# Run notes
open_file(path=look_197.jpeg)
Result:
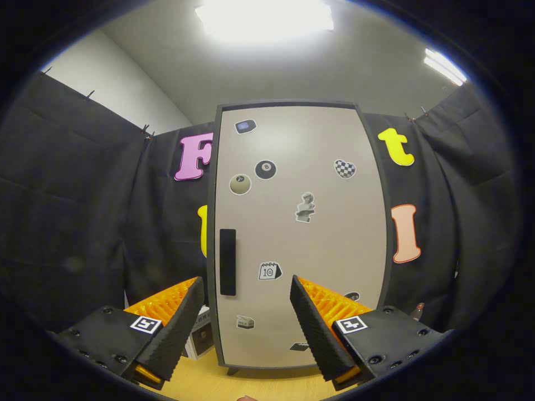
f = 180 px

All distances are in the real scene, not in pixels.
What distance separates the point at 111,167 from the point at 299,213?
I get 104.5 cm.

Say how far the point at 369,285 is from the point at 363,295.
It comes to 2.8 cm.

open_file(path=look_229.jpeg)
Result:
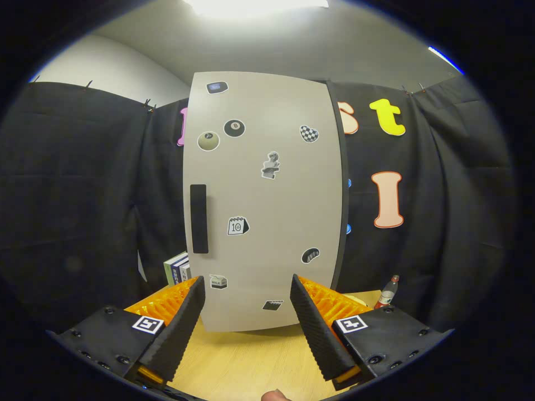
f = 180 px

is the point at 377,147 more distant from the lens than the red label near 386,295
yes

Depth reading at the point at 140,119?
86.2 cm, roughly.

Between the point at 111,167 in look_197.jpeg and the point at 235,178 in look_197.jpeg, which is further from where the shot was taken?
The point at 111,167 in look_197.jpeg is further away.

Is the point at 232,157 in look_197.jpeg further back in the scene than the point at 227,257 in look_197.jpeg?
yes

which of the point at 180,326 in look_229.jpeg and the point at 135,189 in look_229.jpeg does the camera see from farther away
The point at 135,189 in look_229.jpeg sits farther back.

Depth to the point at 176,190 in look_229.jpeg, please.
Around 86.6 cm.

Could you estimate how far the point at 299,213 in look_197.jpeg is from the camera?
33.7 cm from the camera.

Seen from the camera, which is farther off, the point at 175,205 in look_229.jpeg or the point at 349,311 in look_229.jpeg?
I think the point at 175,205 in look_229.jpeg.

